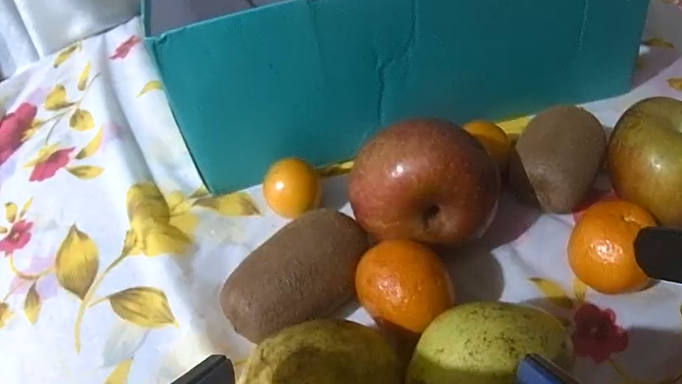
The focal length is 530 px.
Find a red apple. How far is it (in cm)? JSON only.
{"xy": [425, 182], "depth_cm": 21.7}
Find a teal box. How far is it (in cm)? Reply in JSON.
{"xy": [306, 18], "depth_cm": 22.1}
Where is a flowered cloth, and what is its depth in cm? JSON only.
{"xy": [33, 234], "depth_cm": 29.2}
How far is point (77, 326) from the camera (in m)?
0.249
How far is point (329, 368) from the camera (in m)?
0.171
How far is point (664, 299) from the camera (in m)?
0.229
